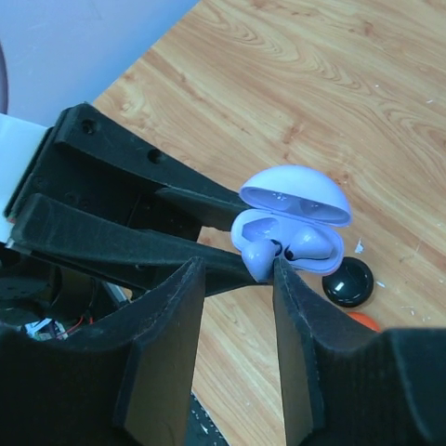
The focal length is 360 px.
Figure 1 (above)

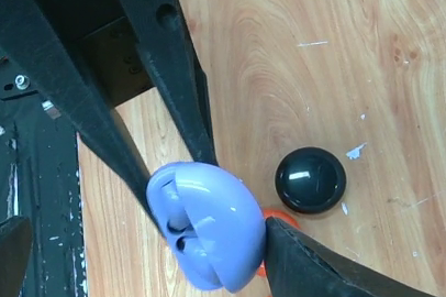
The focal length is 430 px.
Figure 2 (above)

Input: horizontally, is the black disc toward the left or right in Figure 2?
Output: right
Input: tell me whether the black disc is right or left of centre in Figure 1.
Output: right
